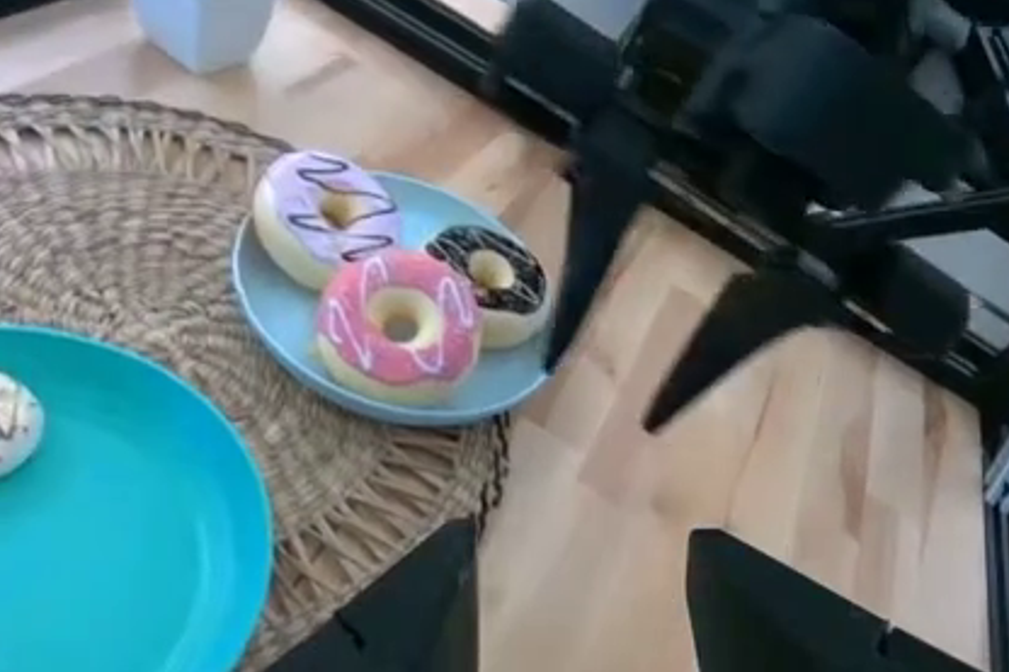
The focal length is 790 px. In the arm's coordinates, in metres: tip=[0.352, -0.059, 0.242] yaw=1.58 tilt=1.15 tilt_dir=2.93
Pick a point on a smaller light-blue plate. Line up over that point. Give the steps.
Smaller light-blue plate: pixel (280, 299)
Spot straight below the gripper: below the picture
Offset right in the picture ~ -0.055 m
Offset up in the picture ~ 0.264 m
Picture right, in the arm's axes = (cos(yaw), sin(yaw)) = (cos(1.58), sin(1.58)) = (-0.009, 1.000)
Picture up, in the arm's axes = (-sin(yaw), cos(yaw)) = (-1.000, -0.009)
Move = offset right * picture right + offset up * picture up = -0.055 * (-0.009, 1.000) + 0.264 * (-1.000, -0.009) = (-0.264, -0.057) m
New position = tip + move = (0.352, -0.059) + (-0.264, -0.057) = (0.088, -0.116) m
Length of the move = sqrt((-0.264)**2 + (-0.057)**2) = 0.270 m
Lined up already (within 0.02 m)? 0.270 >= 0.02, so no
